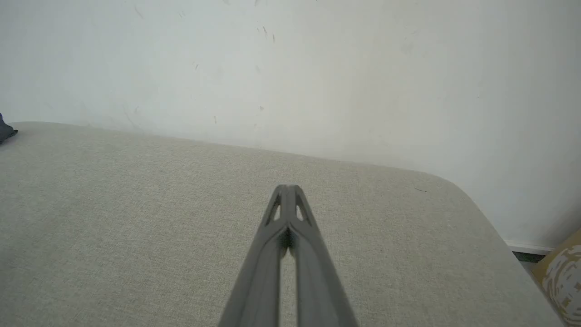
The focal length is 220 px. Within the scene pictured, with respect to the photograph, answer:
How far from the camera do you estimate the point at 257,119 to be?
56.1 centimetres

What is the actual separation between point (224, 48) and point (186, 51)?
9.0cm

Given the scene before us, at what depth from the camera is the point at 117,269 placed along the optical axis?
21.7 centimetres

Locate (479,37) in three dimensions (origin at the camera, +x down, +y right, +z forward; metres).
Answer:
(-0.228, 0.348, 0.391)

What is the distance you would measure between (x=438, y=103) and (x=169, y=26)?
594 mm

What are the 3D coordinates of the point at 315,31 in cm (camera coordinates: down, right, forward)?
(-25.3, 5.3, 43.1)

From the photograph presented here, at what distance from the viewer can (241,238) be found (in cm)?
26.0

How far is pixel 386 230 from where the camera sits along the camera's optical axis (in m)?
0.297

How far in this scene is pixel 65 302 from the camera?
19.0 centimetres

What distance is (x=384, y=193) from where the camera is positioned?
0.368 m

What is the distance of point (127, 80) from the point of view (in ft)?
1.812

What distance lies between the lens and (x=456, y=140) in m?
0.510

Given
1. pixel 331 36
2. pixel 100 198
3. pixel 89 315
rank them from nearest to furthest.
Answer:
pixel 89 315 < pixel 100 198 < pixel 331 36

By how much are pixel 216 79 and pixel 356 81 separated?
0.313 meters

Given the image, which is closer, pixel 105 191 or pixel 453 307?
pixel 453 307

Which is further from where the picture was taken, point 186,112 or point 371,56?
point 186,112

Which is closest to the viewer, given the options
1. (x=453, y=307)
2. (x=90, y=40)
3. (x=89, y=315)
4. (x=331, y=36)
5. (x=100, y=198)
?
(x=89, y=315)

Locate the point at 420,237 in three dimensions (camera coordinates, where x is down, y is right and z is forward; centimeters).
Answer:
(10.0, 17.6, 29.4)

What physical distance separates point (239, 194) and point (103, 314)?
18.5 cm

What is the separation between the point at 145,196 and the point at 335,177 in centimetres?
29.1

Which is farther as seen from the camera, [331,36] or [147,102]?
[147,102]

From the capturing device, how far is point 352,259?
253 mm

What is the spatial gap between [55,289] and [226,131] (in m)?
0.447
